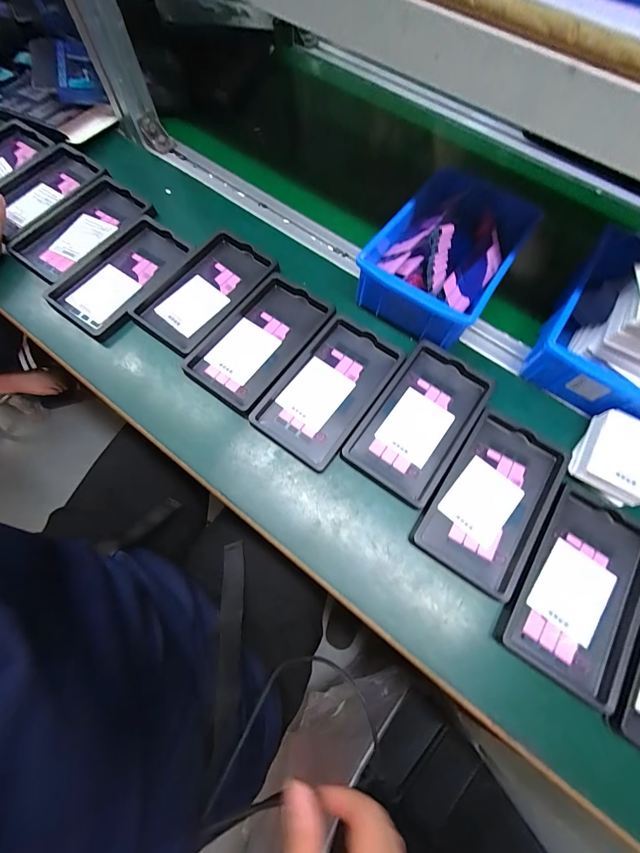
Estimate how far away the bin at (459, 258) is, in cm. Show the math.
Endpoints: (487, 181), (395, 326)
Actual size ≈ 19.1 cm
Size in pixels = sqrt((487 - 395)^2 + (326 - 181)^2) = 172 px
Focal length ≈ 340 px
Depth = focal length * actual size / size in pixels = 340 * 19.1 / 172 = 37.8 cm
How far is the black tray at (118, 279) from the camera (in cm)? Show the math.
Endpoints: (71, 322), (167, 230)
Actual size ≈ 15.9 cm
Size in pixels = sqrt((167 - 71)^2 + (322 - 230)^2) = 133 px
Depth = focal length * actual size / size in pixels = 340 * 15.9 / 133 = 40.6 cm
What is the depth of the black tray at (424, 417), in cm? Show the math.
Endpoints: (460, 363), (378, 484)
Actual size ≈ 14.7 cm
Size in pixels = sqrt((460 - 378)^2 + (484 - 363)^2) = 146 px
Depth = focal length * actual size / size in pixels = 340 * 14.7 / 146 = 34.2 cm
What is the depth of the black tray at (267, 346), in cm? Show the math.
Endpoints: (302, 289), (213, 394)
Actual size ≈ 15.1 cm
Size in pixels = sqrt((302 - 213)^2 + (394 - 289)^2) = 138 px
Depth = focal length * actual size / size in pixels = 340 * 15.1 / 138 = 37.2 cm
